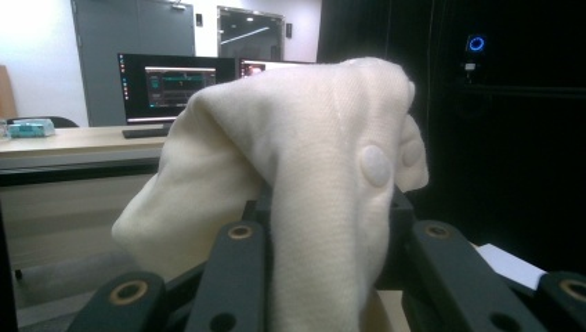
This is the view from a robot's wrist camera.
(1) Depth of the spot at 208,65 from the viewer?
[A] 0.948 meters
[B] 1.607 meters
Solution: [B] 1.607 meters
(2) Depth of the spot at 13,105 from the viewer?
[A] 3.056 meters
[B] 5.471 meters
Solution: [A] 3.056 meters
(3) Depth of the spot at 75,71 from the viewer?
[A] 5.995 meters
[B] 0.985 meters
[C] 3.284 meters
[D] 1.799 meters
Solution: [C] 3.284 meters
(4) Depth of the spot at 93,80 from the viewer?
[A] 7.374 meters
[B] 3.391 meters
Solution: [B] 3.391 meters
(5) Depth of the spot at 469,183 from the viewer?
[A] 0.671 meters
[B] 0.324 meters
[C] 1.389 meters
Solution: [C] 1.389 meters
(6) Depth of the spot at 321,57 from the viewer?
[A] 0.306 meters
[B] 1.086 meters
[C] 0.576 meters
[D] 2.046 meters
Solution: [D] 2.046 meters
